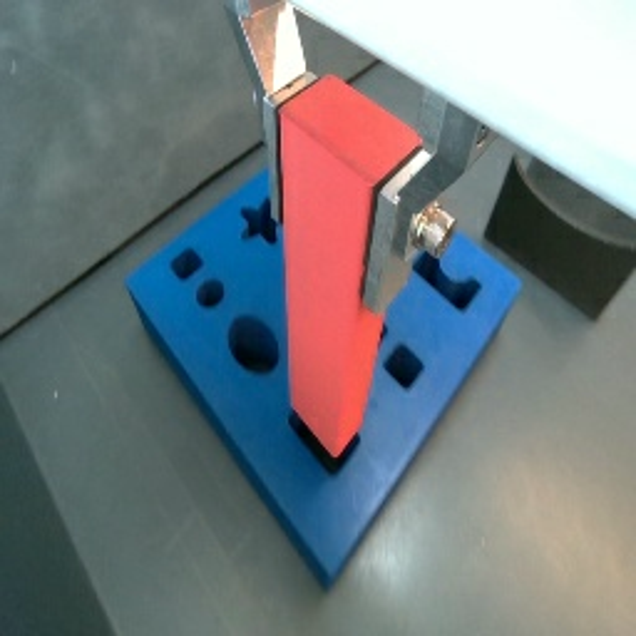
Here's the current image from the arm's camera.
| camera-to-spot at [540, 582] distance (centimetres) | 26.2 |
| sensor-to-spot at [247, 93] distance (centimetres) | 46.0 |
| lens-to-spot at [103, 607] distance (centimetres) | 25.4 |
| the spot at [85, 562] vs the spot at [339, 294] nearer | spot at [339, 294] |
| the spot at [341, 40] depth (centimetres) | 50.8 |
